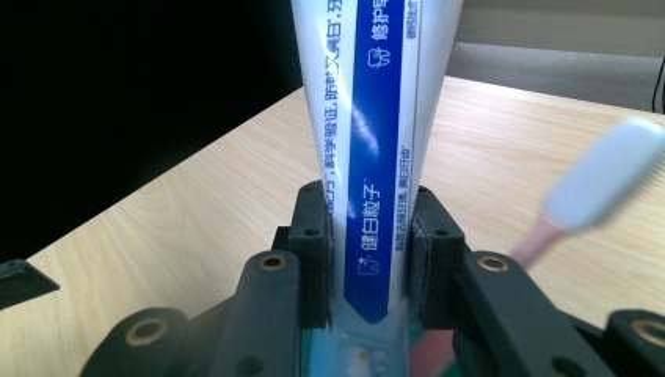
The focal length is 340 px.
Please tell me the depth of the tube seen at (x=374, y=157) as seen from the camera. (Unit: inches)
3.1 in
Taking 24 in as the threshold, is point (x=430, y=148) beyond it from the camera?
no
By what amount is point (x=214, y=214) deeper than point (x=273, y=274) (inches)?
10.2 in
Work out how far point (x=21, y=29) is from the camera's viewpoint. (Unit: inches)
19.1 in
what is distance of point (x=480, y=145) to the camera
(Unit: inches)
12.3 in
